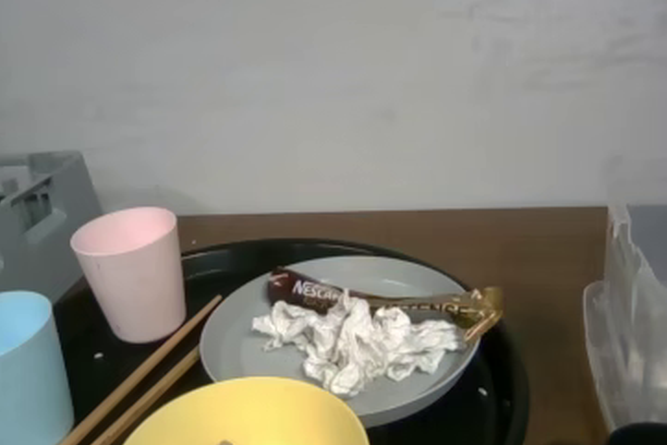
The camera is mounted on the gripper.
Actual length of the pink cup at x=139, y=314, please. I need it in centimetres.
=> 10.0 centimetres.
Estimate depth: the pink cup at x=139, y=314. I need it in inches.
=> 17.1 inches.
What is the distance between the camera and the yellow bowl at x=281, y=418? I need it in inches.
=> 12.7 inches.
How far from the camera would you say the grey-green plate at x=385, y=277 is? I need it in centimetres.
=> 46.5 centimetres.
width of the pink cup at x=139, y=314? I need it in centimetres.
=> 6.4 centimetres.
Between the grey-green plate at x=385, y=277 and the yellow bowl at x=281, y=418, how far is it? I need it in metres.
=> 0.181 metres.
